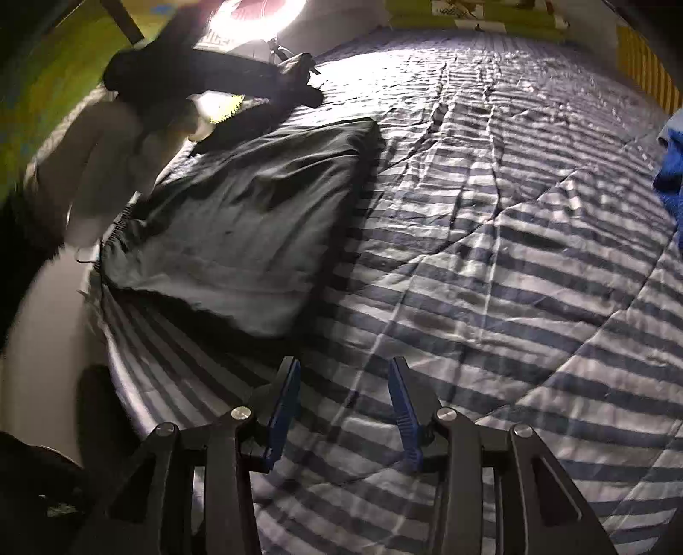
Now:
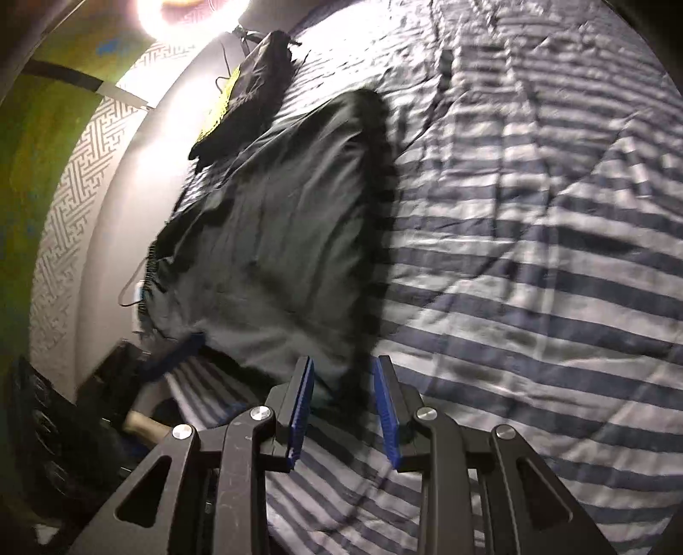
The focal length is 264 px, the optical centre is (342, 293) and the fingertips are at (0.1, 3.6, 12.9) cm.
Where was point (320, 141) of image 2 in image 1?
[319, 150]
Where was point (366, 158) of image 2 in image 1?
[356, 169]
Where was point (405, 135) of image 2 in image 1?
[393, 157]
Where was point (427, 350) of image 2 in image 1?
[389, 303]
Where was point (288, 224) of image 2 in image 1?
[273, 206]
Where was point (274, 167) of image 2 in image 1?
[271, 162]
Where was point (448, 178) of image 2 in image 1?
[421, 188]
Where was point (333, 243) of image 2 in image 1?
[312, 225]
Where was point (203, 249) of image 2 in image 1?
[180, 217]
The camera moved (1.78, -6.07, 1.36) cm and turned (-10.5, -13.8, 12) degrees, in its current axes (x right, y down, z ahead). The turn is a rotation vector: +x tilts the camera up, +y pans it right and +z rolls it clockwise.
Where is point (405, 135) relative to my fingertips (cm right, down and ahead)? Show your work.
Same point in image 1: (393, 157)
Lens distortion: large, but it has little effect on this depth
Corrected for the turn = (393, 157) rotated by (10.5, 13.8, -12) degrees = (433, 58)
Disparity in y = 58 − 135 = -77 px
Pixels from centre = 58 − 293 = -235 px
Depth = (focal length × move down − pixels from centre × move ahead) ÷ disparity = (264 × (-6.07) − (-235) × 1.36) ÷ (-77) = (-1602.48 − (-319.6)) ÷ (-77) = -1282.88 ÷ (-77) = 16.7 cm
Right of the camera ≈ 4.6 cm
Down from the camera ≈ -11.8 cm
From the fingertips = (right, down, depth) − fingertips = (4.6, -11.8, 16.7) − (0.1, 3.6, 12.9) = (4.5, -15.4, 3.8) cm
If I closed now, would that point be between the fingertips? no
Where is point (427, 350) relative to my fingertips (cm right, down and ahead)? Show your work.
Same point in image 1: (389, 303)
Lens distortion: small
Corrected for the turn = (389, 303) rotated by (10.5, 13.8, -12) degrees = (456, 235)
Disparity in y = 235 − 350 = -115 px
Pixels from centre = 235 − 293 = -58 px
Depth = (focal length × move down − pixels from centre × move ahead) ÷ disparity = (264 × (-6.07) − (-58) × 1.36) ÷ (-115) = (-1602.48 − (-78.88)) ÷ (-115) = -1523.6 ÷ (-115) = 13.2 cm
Right of the camera ≈ 4.5 cm
Down from the camera ≈ 3.0 cm
From the fingertips = (right, down, depth) − fingertips = (4.5, 3.0, 13.2) − (0.1, 3.6, 12.9) = (4.4, -0.6, 0.3) cm
If I closed now, would that point be between the fingertips? maybe
